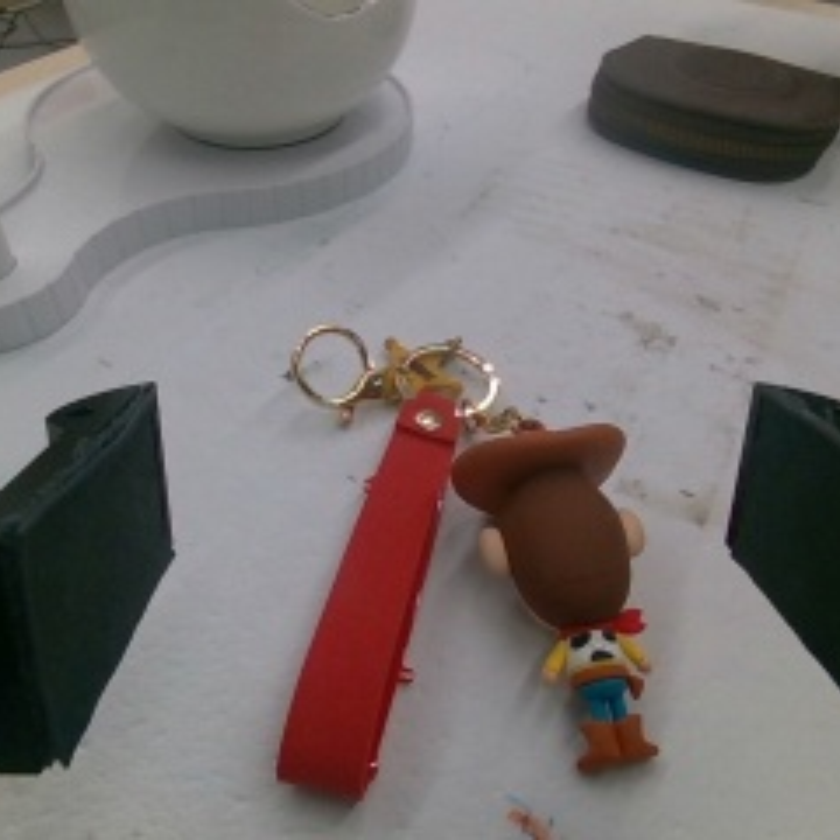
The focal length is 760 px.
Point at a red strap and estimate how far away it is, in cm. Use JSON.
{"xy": [351, 663], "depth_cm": 14.3}
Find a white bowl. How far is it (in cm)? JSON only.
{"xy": [250, 71], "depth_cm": 26.7}
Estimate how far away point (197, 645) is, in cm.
15.8
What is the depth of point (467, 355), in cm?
23.2
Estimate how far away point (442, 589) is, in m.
0.17
